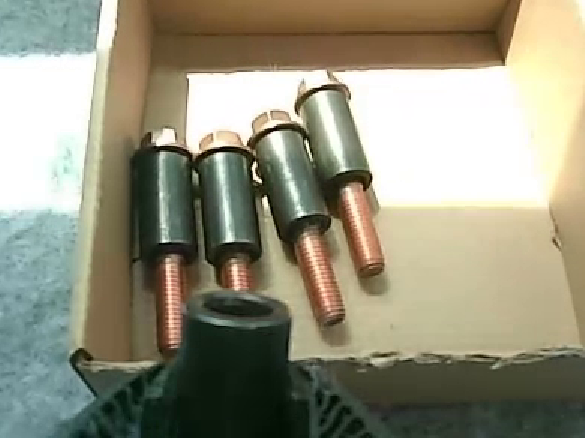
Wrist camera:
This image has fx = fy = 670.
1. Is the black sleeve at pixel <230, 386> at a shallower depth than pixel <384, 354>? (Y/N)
Y
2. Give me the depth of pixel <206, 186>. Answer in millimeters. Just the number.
217
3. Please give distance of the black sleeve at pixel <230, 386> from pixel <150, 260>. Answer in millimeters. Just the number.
98
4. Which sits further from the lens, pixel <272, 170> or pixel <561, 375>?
pixel <272, 170>
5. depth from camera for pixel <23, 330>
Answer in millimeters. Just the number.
201
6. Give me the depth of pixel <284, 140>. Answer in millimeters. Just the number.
225
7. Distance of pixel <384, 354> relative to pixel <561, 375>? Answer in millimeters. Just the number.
49
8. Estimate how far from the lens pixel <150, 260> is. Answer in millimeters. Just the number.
206
